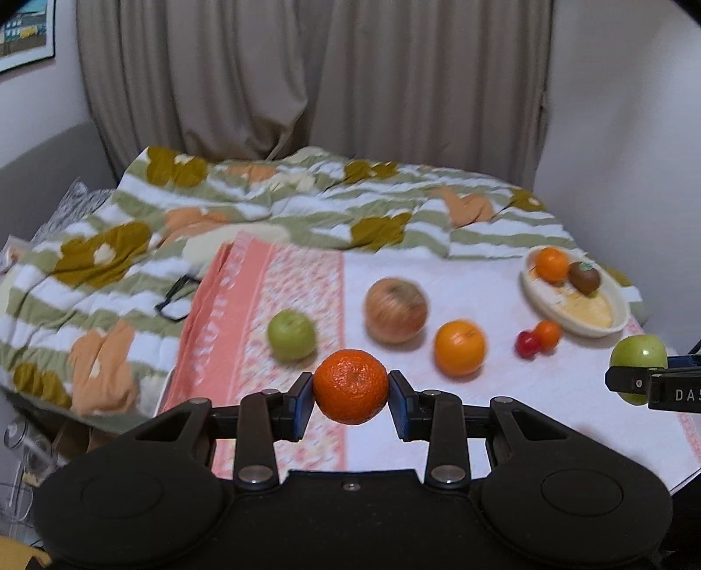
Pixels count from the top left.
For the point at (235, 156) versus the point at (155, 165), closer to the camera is the point at (155, 165).
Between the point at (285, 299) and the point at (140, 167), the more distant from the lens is the point at (140, 167).
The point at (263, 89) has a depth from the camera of 107.6 centimetres.
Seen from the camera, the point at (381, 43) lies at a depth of 104.1 centimetres.
